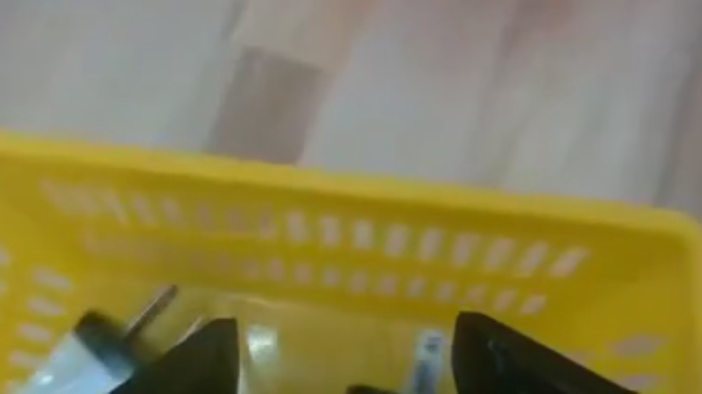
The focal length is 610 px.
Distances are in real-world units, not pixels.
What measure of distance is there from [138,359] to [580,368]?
0.096 metres

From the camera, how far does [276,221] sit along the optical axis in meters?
0.129

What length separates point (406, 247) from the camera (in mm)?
131

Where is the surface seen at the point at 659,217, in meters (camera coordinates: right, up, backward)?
(0.055, -0.004, -0.114)

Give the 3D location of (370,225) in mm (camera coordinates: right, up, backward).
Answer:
(4, -6, -125)

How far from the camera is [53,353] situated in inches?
5.63

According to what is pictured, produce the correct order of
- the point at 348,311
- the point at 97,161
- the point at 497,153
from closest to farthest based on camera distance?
the point at 97,161 → the point at 348,311 → the point at 497,153

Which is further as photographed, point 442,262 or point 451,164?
point 451,164

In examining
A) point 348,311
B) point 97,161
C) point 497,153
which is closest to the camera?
point 97,161

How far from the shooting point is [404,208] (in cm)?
11.8

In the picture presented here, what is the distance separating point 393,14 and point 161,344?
0.125 meters

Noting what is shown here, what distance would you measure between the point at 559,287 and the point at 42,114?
6.31 inches

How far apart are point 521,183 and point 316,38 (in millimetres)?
78

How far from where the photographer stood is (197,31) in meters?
0.200

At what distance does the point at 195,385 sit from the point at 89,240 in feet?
0.293

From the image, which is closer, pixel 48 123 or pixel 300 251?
pixel 300 251

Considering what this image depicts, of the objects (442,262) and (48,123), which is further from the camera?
(48,123)

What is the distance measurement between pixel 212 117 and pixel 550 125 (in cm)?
10.1

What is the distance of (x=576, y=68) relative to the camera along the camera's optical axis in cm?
19.3

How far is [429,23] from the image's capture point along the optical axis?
0.200m

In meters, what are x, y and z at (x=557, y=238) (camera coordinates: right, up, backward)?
(0.039, -0.008, -0.121)

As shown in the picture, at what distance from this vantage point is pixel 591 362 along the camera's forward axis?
0.444ft

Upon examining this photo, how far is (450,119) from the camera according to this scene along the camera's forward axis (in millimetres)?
187
